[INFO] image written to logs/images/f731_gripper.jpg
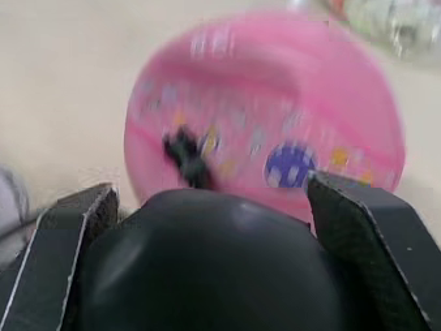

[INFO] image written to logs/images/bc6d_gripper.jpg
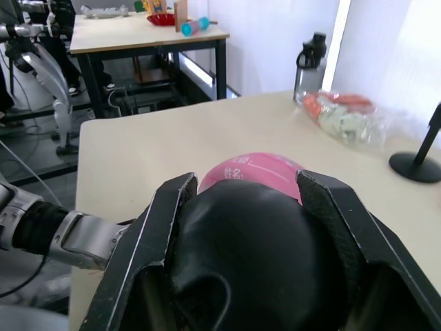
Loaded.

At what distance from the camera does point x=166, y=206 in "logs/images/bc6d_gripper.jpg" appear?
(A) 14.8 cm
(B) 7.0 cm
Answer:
(B) 7.0 cm
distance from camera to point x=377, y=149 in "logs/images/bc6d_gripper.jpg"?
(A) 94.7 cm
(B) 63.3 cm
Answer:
(B) 63.3 cm
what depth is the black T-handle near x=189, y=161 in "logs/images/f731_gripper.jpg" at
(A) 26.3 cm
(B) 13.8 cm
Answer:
(A) 26.3 cm
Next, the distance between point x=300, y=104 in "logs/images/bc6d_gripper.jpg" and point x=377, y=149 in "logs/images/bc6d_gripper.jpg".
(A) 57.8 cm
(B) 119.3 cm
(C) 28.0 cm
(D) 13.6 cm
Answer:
(C) 28.0 cm
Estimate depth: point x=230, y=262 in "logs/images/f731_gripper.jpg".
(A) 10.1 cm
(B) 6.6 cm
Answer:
(B) 6.6 cm
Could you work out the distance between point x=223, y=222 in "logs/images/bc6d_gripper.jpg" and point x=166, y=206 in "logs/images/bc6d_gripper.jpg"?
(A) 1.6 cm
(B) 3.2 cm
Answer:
(A) 1.6 cm
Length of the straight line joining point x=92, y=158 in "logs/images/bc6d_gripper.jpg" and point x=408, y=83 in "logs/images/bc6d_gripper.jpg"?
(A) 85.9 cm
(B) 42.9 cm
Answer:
(A) 85.9 cm
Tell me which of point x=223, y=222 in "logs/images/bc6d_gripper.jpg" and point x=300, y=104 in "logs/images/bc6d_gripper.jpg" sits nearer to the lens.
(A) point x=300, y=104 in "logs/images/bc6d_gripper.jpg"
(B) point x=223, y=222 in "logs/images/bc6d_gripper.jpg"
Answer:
(B) point x=223, y=222 in "logs/images/bc6d_gripper.jpg"
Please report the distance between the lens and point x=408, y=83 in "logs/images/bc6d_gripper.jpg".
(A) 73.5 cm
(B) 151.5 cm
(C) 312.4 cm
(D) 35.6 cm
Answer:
(A) 73.5 cm
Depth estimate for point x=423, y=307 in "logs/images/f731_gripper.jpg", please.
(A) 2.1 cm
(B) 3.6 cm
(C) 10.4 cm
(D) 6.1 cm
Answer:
(D) 6.1 cm
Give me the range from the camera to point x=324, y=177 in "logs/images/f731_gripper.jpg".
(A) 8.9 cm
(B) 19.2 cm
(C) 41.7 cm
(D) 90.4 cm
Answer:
(A) 8.9 cm
